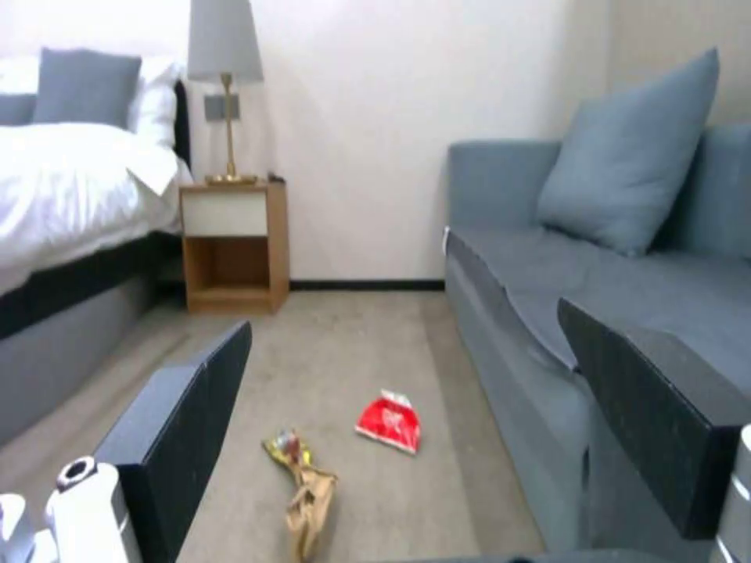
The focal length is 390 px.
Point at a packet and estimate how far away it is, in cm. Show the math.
Pixel: (389, 423)
Opposite edges: (364, 407), (420, 430)
Span in pixels = sqrt((420 - 364)^2 + (430 - 407)^2) = 61 px
Physical span ≈ 15.3 cm
Depth = focal length * physical span / span in pixels = 390 * 15.3 / 61 = 97.8 cm
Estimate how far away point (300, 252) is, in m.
2.023
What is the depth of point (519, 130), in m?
1.905
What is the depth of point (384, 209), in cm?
198.0
